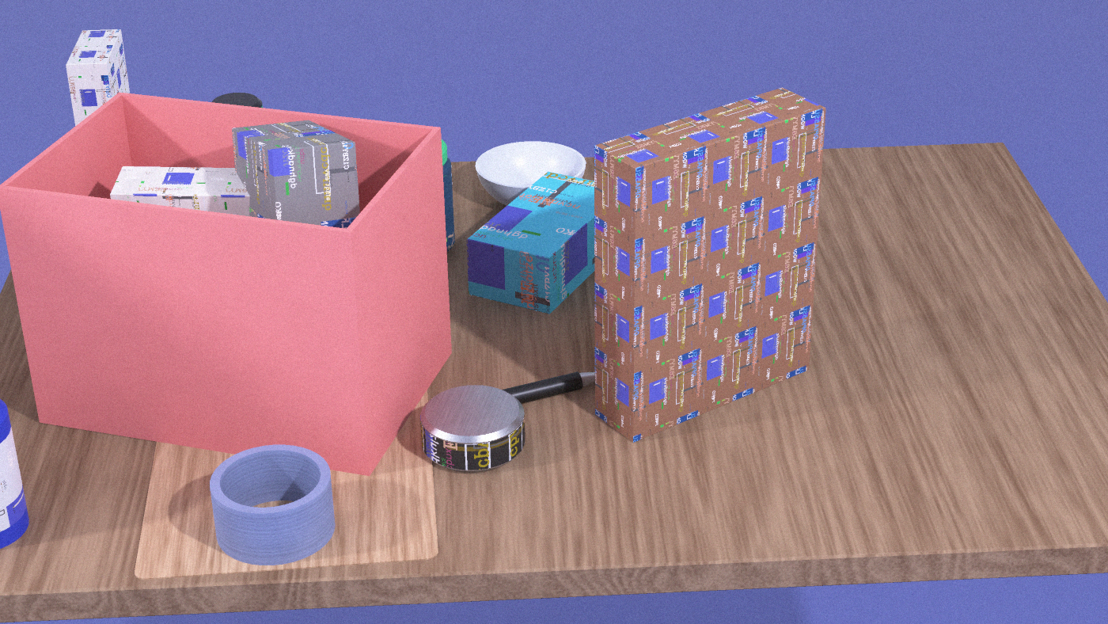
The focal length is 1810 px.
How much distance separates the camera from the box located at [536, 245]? Roughly 5 feet
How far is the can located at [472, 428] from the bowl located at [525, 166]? Roughly 2 feet
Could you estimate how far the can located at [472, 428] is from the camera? Roughly 5 feet
